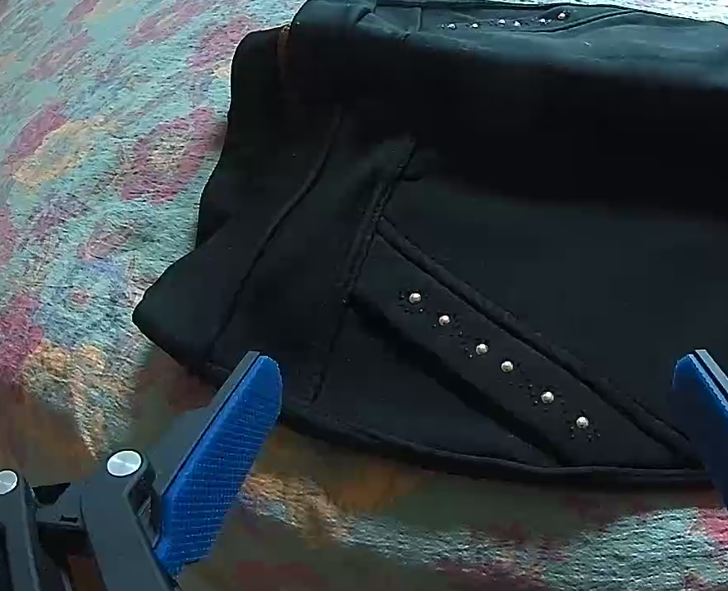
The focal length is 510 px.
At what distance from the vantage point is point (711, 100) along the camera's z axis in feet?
0.645

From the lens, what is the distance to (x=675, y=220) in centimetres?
20.1

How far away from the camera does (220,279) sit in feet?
0.716

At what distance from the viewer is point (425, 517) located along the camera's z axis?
177 mm

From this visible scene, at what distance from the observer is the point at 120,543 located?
0.063m

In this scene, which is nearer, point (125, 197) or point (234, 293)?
point (234, 293)

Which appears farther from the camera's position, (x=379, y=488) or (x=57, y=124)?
(x=57, y=124)

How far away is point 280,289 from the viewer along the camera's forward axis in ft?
0.700

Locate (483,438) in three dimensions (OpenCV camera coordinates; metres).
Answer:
(0.041, 0.053, 0.176)

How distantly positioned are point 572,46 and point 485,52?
0.053 m

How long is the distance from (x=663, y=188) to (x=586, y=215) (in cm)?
4.6

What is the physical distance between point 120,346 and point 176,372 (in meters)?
0.040

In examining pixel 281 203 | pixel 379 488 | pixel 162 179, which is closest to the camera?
pixel 379 488

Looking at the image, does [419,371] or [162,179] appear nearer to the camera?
[419,371]

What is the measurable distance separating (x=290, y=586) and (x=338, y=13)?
28.2cm

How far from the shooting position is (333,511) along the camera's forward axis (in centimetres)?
18.5

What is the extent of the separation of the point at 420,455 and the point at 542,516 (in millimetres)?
51

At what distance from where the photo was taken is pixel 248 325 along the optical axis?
0.208 m

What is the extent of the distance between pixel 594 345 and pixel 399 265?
86mm

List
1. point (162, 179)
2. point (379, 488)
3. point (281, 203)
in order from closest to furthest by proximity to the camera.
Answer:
1. point (379, 488)
2. point (281, 203)
3. point (162, 179)

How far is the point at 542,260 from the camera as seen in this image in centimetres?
20.3

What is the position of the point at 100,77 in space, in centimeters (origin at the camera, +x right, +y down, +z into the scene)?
(-24.4, -17.6, 37.4)

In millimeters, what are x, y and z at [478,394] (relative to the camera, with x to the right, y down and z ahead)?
(41, 38, 183)
